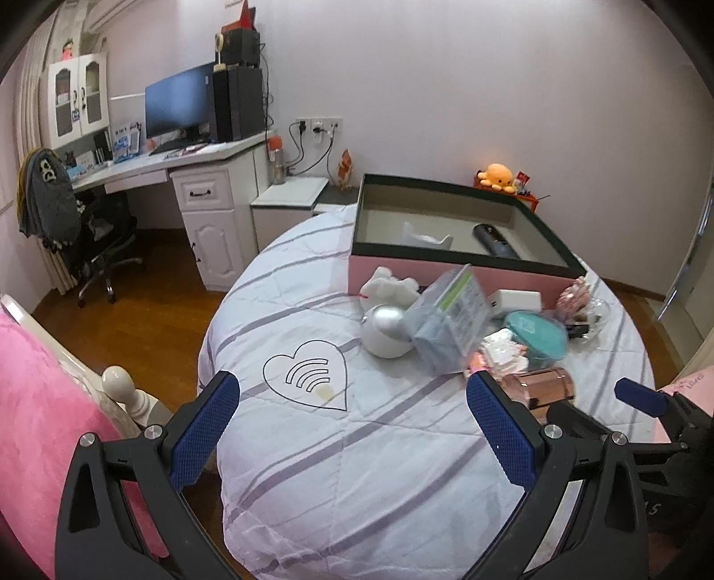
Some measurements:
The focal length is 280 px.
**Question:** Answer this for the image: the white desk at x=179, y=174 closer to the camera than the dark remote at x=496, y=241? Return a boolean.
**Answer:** false

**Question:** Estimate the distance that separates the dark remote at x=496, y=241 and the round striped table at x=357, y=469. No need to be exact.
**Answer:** approx 13 inches

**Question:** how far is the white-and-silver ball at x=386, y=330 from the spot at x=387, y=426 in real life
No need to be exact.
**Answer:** Close to 3 inches.

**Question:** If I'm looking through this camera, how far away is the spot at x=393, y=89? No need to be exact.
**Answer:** Maybe 43 inches.

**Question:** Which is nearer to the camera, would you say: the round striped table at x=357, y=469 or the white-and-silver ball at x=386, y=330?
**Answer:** The round striped table sits closer.

